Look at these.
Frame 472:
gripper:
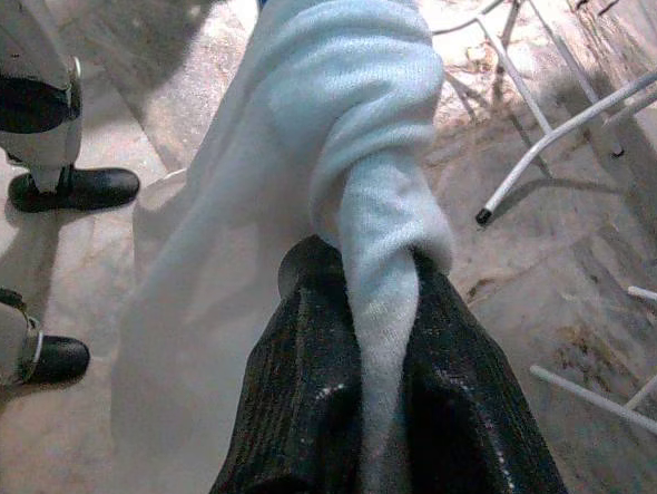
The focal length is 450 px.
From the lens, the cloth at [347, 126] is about 7.1 centimeters away.
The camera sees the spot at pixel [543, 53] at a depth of 126.8 centimeters.
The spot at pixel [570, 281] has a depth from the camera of 106.7 centimeters.
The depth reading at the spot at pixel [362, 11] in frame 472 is 7.8 centimeters.
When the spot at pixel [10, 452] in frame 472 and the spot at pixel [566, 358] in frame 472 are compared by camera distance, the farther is the spot at pixel [566, 358] in frame 472.
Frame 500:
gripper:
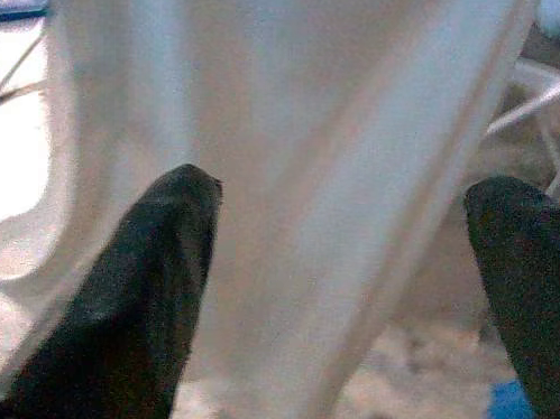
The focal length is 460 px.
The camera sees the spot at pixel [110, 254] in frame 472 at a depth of 74.2 centimeters.
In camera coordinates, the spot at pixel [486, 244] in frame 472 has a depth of 101.5 centimeters.
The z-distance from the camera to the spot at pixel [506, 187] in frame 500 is 8.9 centimeters.
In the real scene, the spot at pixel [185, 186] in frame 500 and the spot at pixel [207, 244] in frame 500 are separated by 1.2 centimeters, point to point.
